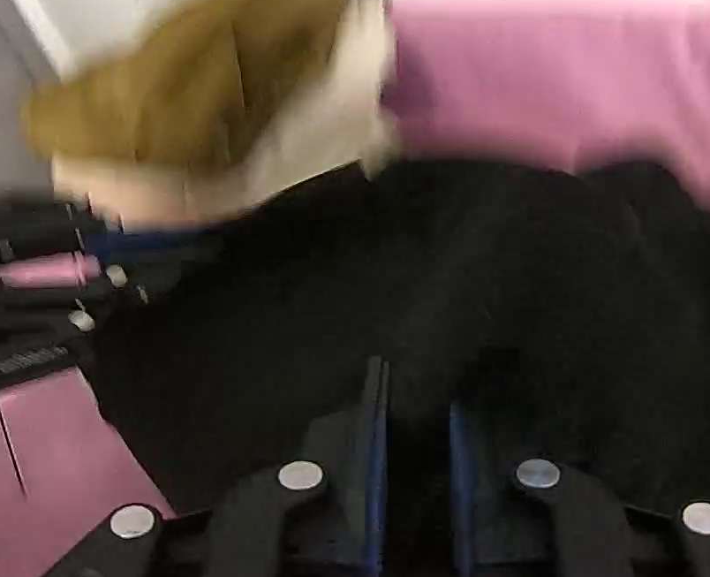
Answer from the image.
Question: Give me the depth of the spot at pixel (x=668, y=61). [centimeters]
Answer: 27.2

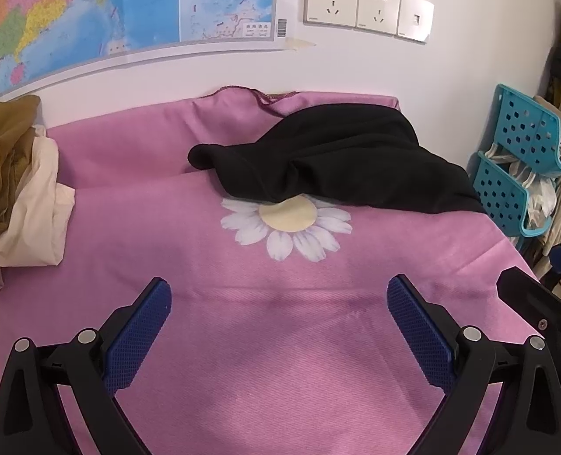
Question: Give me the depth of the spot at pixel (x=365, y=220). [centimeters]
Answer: 29.7

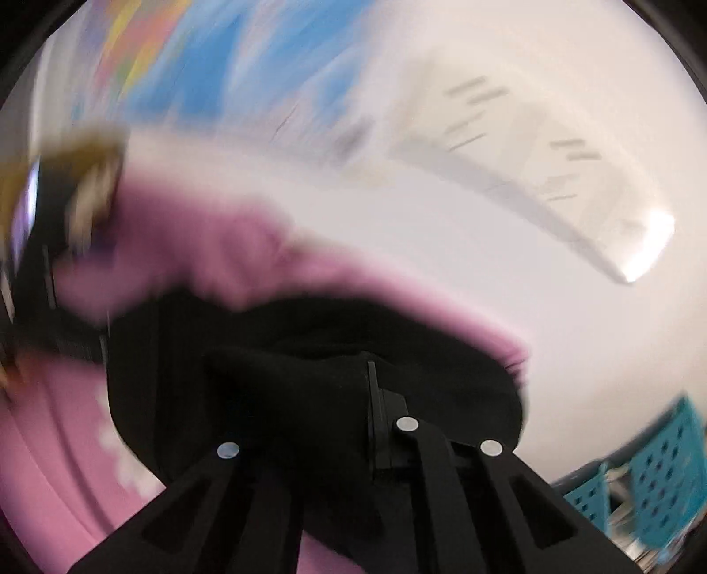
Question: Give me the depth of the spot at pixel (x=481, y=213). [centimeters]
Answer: 17.5

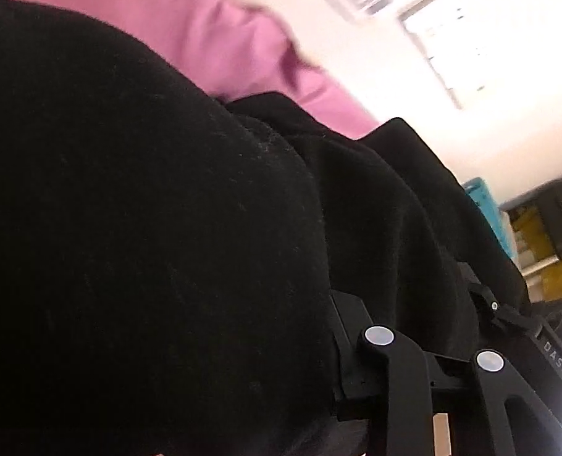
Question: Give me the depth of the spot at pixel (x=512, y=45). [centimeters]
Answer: 43.2

